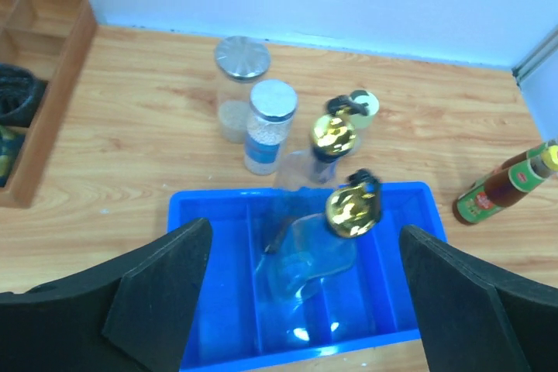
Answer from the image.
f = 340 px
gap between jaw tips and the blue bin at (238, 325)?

12.6 inches, roughly.

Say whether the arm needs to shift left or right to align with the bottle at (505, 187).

Right, as far as I can tell.

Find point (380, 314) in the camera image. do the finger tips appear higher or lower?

The finger tips are higher in the camera image.

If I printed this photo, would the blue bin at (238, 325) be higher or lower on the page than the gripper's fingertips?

The blue bin at (238, 325) is lower in the photo.

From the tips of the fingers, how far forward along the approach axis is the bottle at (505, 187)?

The bottle at (505, 187): 8.9 inches.

